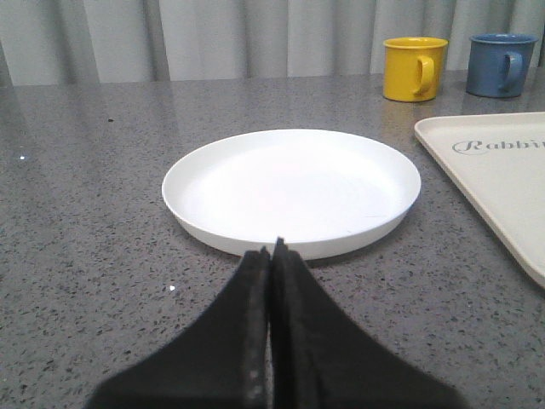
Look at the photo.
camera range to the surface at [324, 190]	32 centimetres.
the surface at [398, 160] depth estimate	33 centimetres.
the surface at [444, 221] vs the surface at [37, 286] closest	The surface at [37, 286].
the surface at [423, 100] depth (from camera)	54 centimetres.
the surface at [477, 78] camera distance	55 centimetres.
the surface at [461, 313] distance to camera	20 centimetres.
